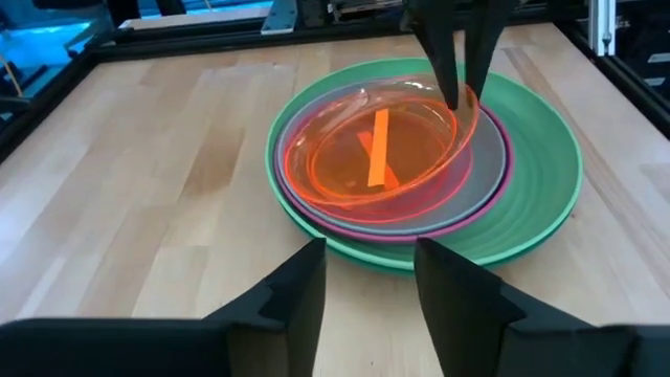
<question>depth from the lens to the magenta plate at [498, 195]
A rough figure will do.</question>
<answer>Depth: 24 centimeters.</answer>
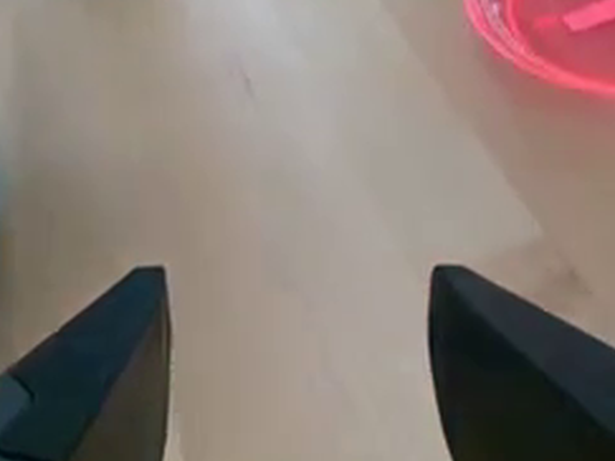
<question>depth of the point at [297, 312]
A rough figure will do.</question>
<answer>Depth: 28 centimeters.</answer>
